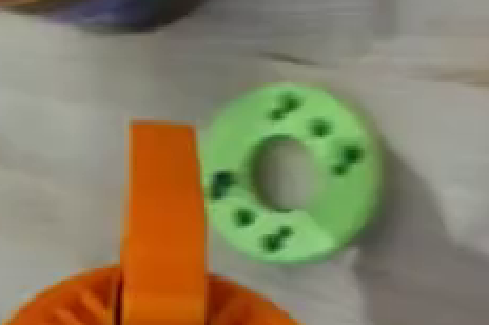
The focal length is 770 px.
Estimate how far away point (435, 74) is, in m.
0.36
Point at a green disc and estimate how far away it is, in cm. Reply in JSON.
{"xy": [285, 237], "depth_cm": 37.5}
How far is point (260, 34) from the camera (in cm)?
39.5
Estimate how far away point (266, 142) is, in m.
0.38
